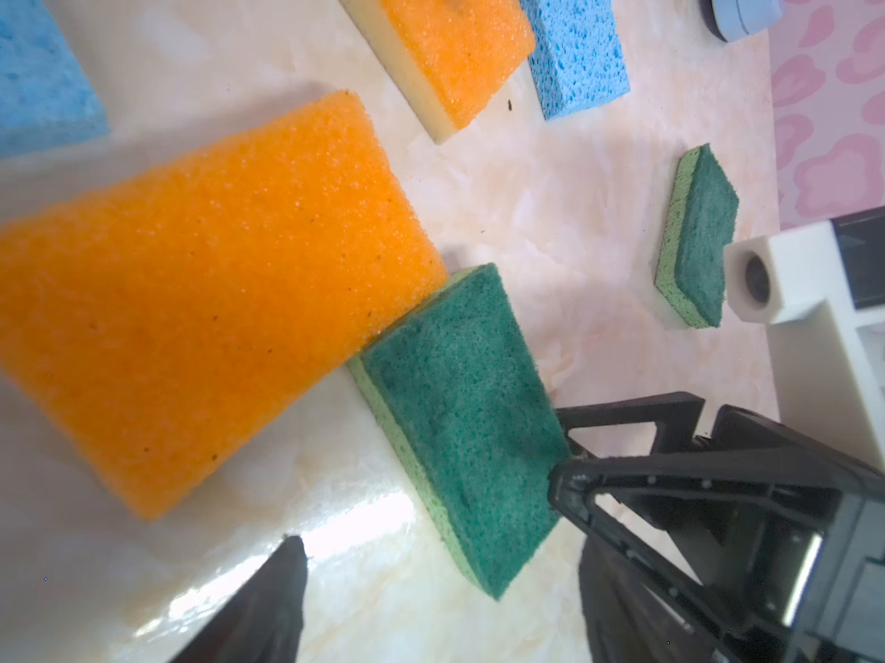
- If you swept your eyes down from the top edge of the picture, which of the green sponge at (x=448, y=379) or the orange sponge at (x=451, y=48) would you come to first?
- The orange sponge.
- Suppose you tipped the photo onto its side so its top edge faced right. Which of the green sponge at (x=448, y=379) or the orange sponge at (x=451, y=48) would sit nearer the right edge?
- The orange sponge.
